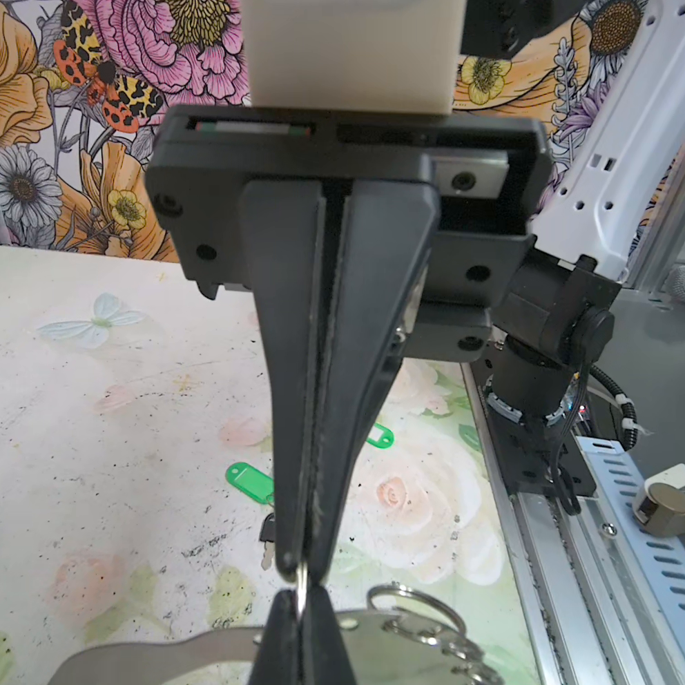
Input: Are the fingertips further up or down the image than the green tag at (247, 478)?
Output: down
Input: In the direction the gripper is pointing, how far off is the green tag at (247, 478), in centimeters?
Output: 23.1 centimeters
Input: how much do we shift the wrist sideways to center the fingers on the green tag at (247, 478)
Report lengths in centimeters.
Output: left: 4.7 centimeters
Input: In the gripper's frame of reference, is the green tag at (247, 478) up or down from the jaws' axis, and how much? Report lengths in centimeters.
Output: down: 16.6 centimeters
